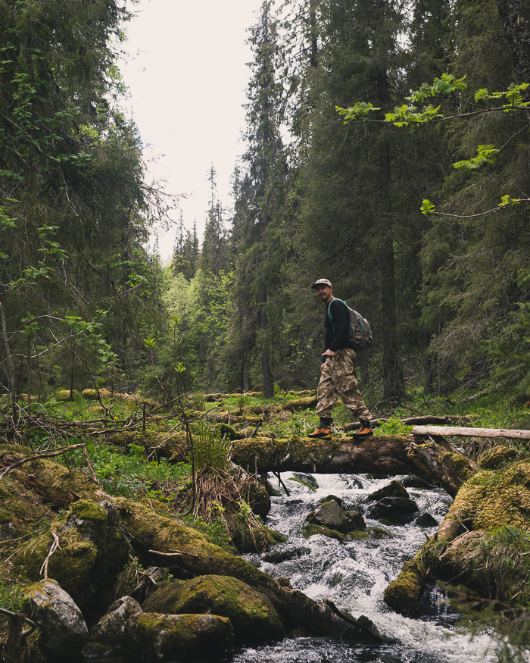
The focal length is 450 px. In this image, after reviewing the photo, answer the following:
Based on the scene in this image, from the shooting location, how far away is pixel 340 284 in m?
13.3

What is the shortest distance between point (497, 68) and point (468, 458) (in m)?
7.39

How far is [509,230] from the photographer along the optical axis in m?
8.47

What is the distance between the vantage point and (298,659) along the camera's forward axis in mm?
3688

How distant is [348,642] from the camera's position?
396 cm

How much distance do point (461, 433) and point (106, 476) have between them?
15.3ft

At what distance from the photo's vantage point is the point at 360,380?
13.8m

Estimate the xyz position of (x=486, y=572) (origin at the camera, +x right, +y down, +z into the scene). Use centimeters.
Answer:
(204, 222, 418)

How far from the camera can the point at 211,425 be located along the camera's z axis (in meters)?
7.51

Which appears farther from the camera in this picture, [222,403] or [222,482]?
[222,403]

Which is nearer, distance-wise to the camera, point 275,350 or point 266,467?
point 266,467

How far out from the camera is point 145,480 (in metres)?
6.14

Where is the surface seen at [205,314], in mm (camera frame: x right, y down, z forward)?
(-5501, -1542, 42000)

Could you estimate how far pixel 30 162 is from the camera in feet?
27.7

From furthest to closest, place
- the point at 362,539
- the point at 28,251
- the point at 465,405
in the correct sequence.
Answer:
1. the point at 465,405
2. the point at 28,251
3. the point at 362,539

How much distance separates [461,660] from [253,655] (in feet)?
5.56

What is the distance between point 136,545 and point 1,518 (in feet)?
4.23

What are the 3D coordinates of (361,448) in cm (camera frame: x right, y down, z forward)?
(135, 163, 633)

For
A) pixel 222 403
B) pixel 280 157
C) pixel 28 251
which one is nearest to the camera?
pixel 28 251

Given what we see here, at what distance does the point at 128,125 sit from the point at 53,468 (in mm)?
10151

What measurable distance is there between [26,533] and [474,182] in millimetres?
9405

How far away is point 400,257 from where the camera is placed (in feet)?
46.2

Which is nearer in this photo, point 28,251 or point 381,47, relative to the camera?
point 28,251
